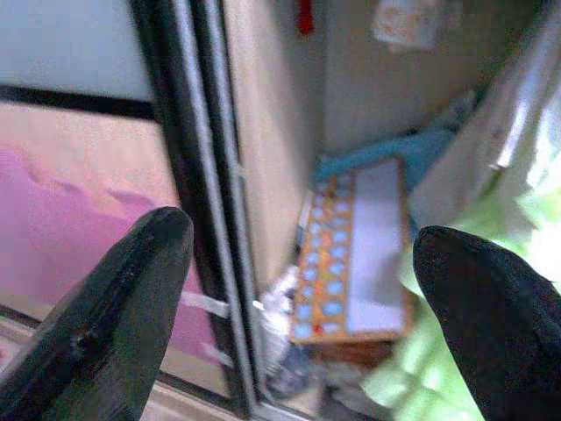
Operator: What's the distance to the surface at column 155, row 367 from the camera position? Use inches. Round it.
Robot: 3
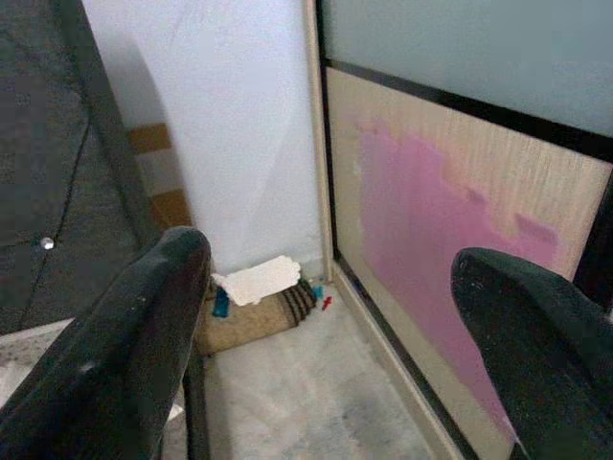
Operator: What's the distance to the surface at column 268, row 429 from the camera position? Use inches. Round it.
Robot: 35
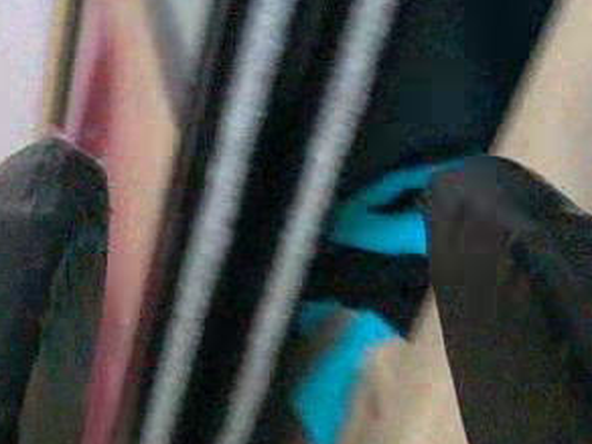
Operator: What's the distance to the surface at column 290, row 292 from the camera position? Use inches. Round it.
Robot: 15
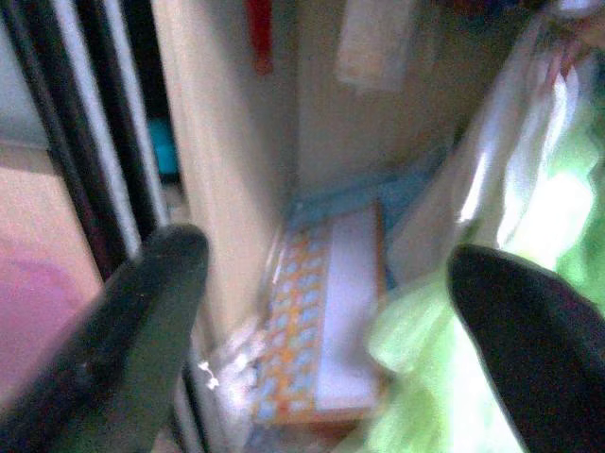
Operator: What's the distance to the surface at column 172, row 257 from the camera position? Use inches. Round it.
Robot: 3
